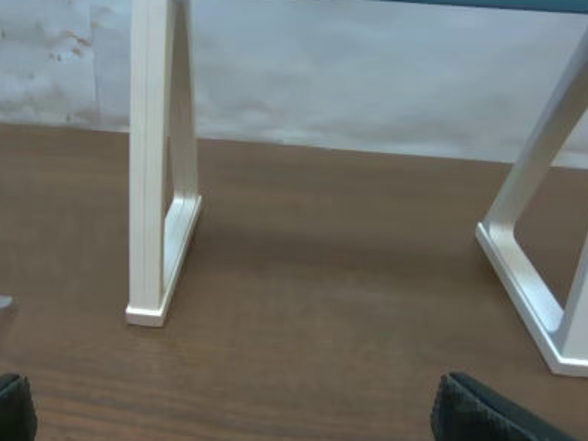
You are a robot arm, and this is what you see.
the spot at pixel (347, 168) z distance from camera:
58.2 centimetres
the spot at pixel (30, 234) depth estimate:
40.3 centimetres
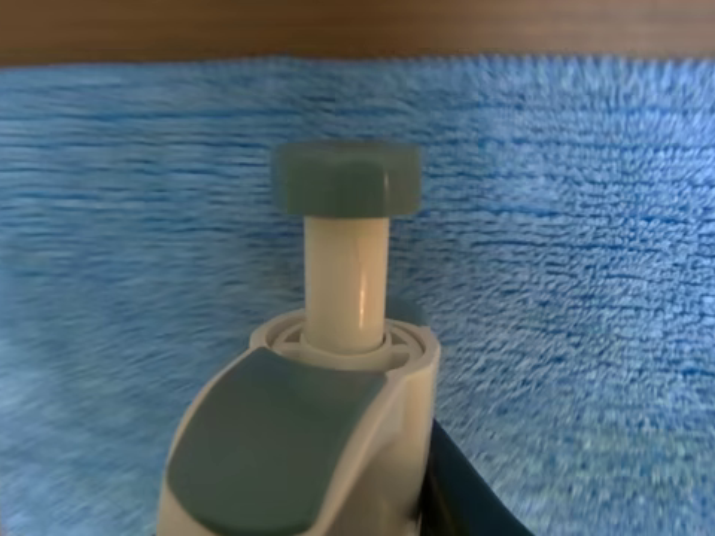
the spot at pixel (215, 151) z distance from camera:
12.0 centimetres
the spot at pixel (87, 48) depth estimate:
11.8 centimetres
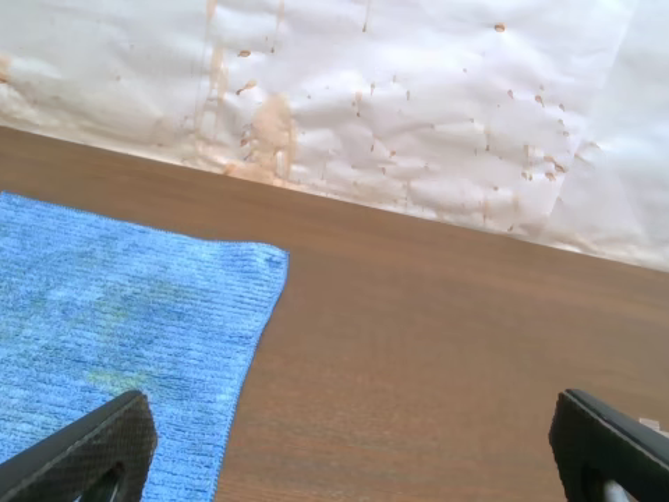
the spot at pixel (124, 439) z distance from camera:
8.9 centimetres
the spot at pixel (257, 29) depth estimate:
54.2 centimetres
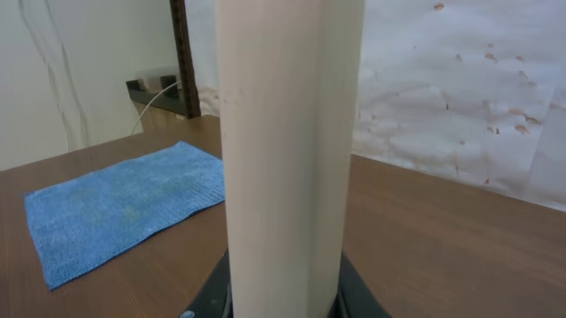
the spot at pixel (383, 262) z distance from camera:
30.9 centimetres
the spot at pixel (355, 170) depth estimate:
50.6 centimetres
